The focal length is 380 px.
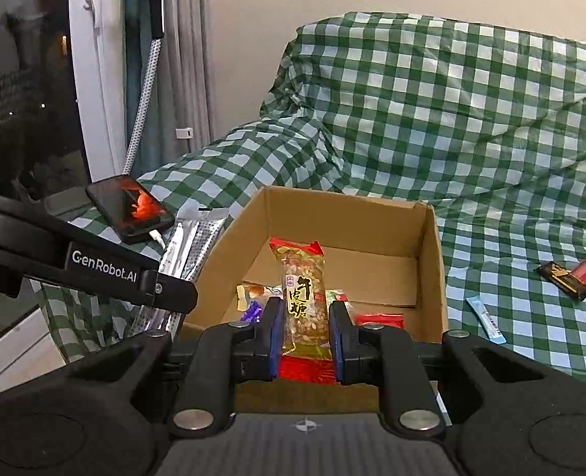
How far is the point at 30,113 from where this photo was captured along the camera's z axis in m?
1.19

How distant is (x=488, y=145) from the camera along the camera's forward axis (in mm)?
755

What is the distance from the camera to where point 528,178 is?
72.1 centimetres

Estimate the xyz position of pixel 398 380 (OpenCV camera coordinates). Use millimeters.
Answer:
(21, 28, 70)

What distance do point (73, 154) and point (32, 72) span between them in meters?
0.38

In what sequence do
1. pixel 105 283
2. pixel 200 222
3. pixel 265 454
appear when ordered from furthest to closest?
pixel 200 222 → pixel 105 283 → pixel 265 454

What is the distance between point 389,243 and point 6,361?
3.844 feet

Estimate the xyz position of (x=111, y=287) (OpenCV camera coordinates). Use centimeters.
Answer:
(-7.4, 2.1, 14.3)

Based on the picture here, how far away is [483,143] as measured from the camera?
760 mm

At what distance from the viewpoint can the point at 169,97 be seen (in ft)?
3.24

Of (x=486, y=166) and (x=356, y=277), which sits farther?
(x=486, y=166)

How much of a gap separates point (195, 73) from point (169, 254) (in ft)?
3.49

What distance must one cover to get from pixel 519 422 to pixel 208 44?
1.32 metres

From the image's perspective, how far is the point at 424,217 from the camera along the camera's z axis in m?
0.59

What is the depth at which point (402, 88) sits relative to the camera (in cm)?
80.8

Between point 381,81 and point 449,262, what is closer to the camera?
point 449,262

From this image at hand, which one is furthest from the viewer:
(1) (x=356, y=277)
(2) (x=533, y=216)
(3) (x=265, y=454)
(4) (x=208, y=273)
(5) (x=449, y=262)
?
(2) (x=533, y=216)

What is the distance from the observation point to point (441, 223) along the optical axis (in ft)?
2.58

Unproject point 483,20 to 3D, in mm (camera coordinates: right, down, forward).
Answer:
(484, -553, 778)

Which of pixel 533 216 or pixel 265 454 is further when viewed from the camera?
pixel 533 216

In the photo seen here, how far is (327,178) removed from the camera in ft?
2.84

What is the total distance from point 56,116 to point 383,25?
1.18m
